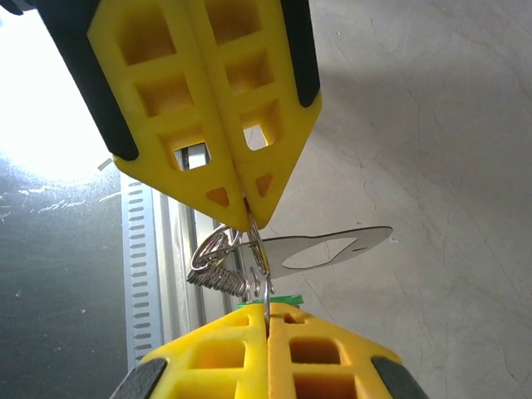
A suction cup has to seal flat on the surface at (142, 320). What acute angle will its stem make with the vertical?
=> 1°
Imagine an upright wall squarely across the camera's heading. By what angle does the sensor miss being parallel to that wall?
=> 74°
